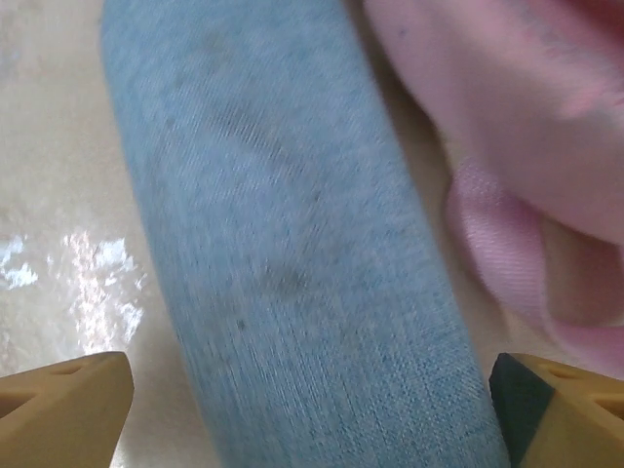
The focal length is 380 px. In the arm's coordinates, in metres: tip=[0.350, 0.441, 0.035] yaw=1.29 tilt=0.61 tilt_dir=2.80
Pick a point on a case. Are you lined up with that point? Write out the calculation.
Case: pixel (292, 244)
Spot straight below the gripper: (317, 377)
Error right in the image ≈ -0.006 m
Error up in the image ≈ 0.031 m
Image right, in the arm's axes = (cos(yaw), sin(yaw)) = (cos(1.29), sin(1.29)) = (0.277, 0.961)
Image up, in the arm's axes = (-sin(yaw), cos(yaw)) = (-0.961, 0.277)
Move = error right × image right + error up × image up = -0.006 × (0.277, 0.961) + 0.031 × (-0.961, 0.277) = (-0.031, 0.003) m
Goal = tip + move = (0.350, 0.441) + (-0.031, 0.003) = (0.319, 0.444) m
Length of the move = √((-0.031)² + 0.003²) = 0.031 m
Lined up (within 0.02 m)? 0.031 ≥ 0.02, so no
